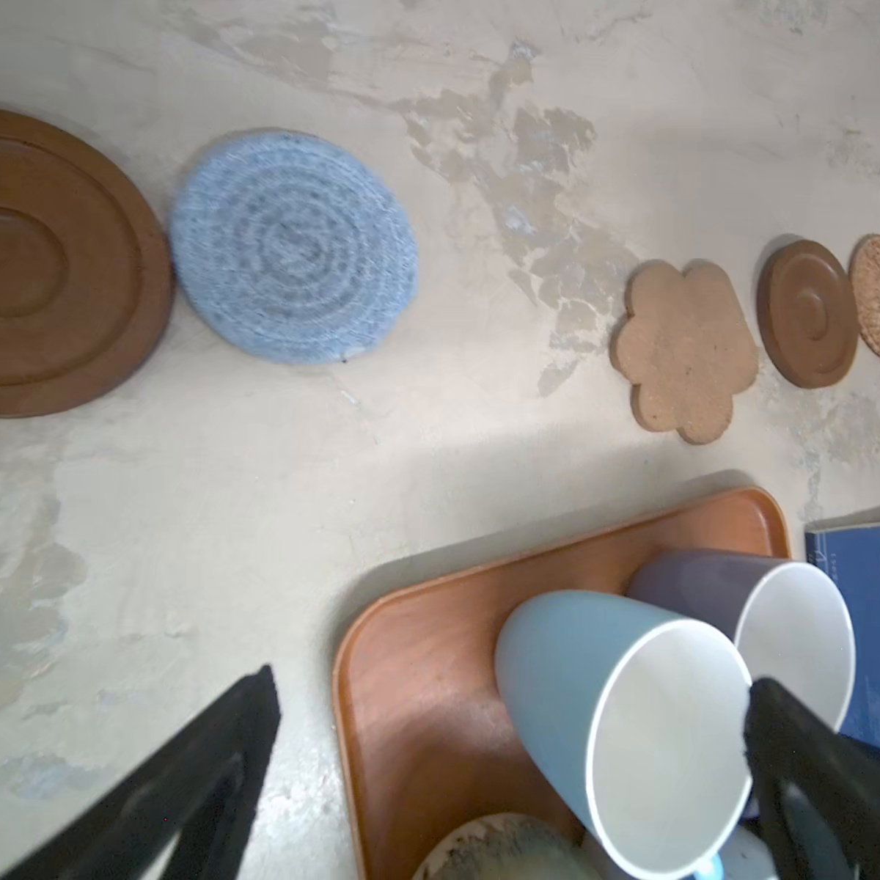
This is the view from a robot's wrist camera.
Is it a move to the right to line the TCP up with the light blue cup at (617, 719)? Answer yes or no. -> Yes
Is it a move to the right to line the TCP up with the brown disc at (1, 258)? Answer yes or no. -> No
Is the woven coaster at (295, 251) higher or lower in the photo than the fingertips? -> Higher
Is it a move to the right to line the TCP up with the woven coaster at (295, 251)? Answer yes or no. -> No
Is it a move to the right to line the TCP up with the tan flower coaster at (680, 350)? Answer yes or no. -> Yes
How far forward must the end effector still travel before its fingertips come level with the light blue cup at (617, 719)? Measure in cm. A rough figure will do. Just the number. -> 9
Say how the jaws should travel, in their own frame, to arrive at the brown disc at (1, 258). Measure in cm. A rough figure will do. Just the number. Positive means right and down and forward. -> (-19, -6, 13)
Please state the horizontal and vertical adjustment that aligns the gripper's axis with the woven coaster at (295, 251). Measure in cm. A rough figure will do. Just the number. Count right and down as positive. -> (-10, -5)
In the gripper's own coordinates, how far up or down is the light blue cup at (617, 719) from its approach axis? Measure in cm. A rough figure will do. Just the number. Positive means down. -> 14
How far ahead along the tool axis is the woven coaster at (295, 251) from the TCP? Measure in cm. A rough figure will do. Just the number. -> 18
